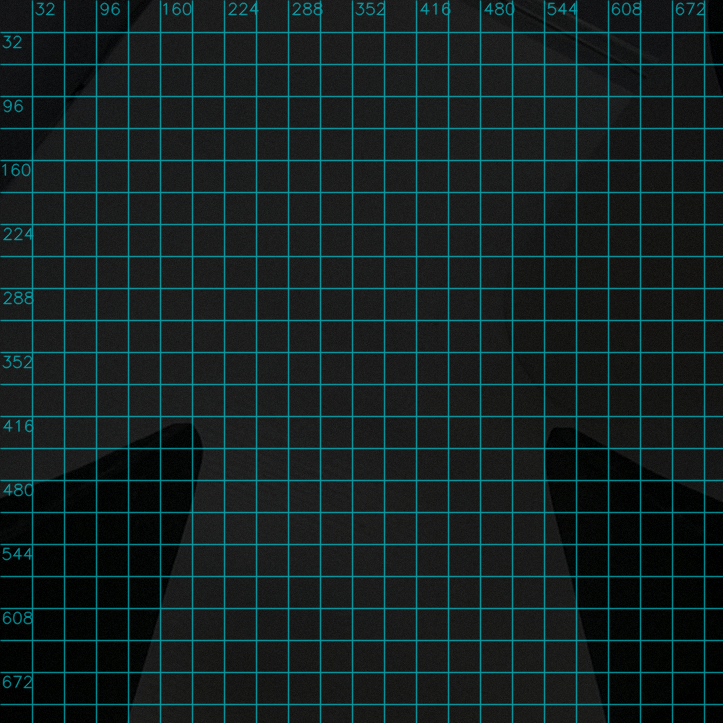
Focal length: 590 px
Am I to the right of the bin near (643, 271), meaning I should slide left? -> No.
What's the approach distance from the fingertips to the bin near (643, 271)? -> Around 11.5 centimeters to go.
